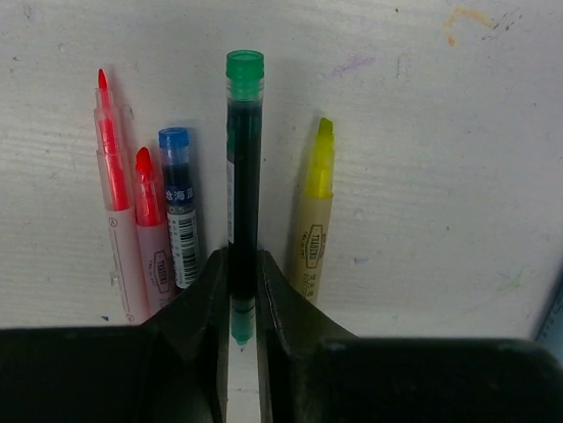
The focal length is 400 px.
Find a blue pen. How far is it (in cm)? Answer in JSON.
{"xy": [176, 208], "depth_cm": 13.5}
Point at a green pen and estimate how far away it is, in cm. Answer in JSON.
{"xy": [244, 157], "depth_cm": 11.1}
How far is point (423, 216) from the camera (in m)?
0.14
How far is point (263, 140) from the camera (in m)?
0.13
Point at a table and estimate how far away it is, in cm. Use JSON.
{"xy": [421, 14], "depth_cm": 12.0}
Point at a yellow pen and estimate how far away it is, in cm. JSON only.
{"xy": [316, 198], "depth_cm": 13.3}
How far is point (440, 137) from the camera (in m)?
0.13
